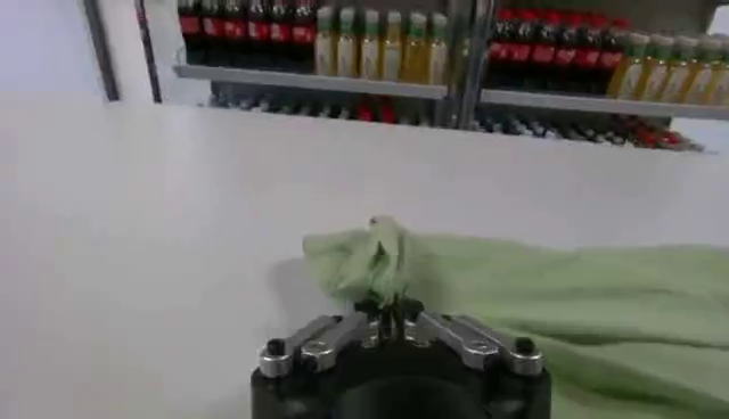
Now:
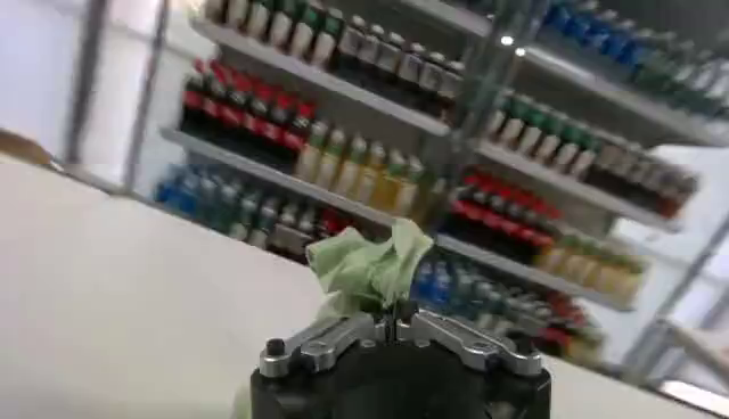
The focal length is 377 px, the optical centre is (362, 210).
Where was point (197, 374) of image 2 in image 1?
[212, 204]
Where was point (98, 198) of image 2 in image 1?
[103, 105]
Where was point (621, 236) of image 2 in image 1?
[723, 37]
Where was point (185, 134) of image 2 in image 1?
[201, 67]
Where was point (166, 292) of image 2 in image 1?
[176, 155]
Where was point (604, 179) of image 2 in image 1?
out of view
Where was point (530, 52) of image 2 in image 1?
out of view
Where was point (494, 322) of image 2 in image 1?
hidden
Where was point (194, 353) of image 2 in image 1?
[207, 192]
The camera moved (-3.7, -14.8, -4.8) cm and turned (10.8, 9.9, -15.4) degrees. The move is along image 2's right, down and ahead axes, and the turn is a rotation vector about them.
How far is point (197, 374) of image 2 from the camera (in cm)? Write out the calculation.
Same point in image 1: (212, 204)
Lens distortion: small
With the camera's turn undone = (212, 204) rotated by (-10.8, -9.9, 15.4) degrees = (128, 225)
Disparity in y = 225 − 374 = -149 px
Pixels from centre = 225 − 210 = 15 px
Depth = (focal length × move down − pixels from centre × move ahead) / disparity = (377 × (-14.8) − 15 × (-4.8)) / (-149) = (-5579.6 − (-72)) / (-149) = -5507.6 / (-149) = 37.0 cm
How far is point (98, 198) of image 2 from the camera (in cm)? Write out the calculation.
Same point in image 1: (103, 105)
Lens distortion: small
With the camera's turn undone = (103, 105) rotated by (-10.8, -9.9, 15.4) degrees = (46, 90)
Disparity in y = 90 − 198 = -108 px
Pixels from centre = 90 − 210 = -120 px
Depth = (focal length × move down − pixels from centre × move ahead) / disparity = (377 × (-14.8) − (-120) × (-4.8)) / (-108) = (-5579.6 − 576) / (-108) = -6155.6 / (-108) = 57.0 cm
